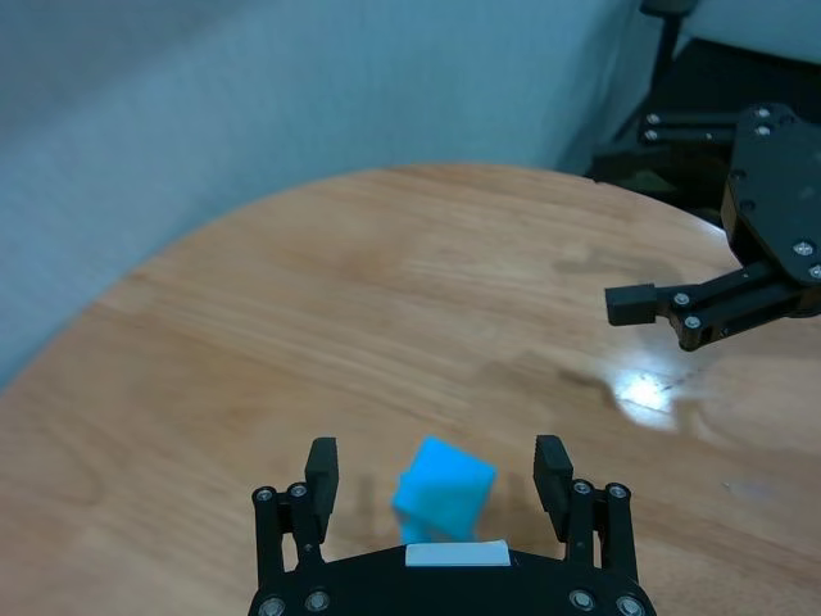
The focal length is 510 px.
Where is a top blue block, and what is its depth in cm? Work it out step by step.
Pixel: (445, 485)
Edge pixels: (398, 483), (481, 510)
Size in the image = √((481 - 398)² + (510 - 483)²) = 87 px
Actual size ≈ 3.1 cm
Distance = focal length · actual size / size in the image = 510 · 3.1 / 87 = 18.2 cm
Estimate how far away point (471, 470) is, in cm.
18.7
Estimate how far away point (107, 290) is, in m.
0.369
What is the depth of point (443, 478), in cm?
18.7
